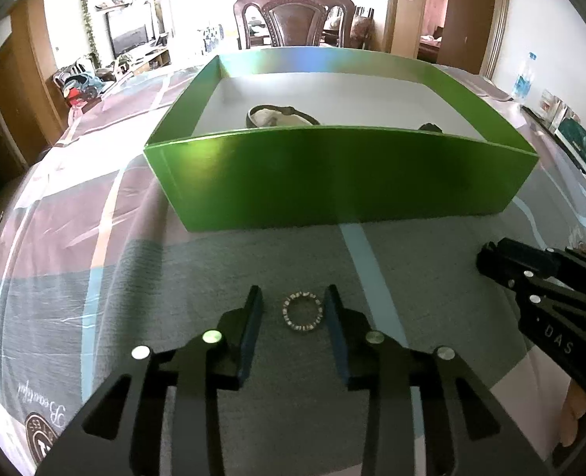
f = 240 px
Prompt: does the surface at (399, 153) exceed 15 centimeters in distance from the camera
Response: No

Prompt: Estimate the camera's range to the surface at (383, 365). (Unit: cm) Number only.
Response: 6.4

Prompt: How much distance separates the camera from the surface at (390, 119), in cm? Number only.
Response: 24.1

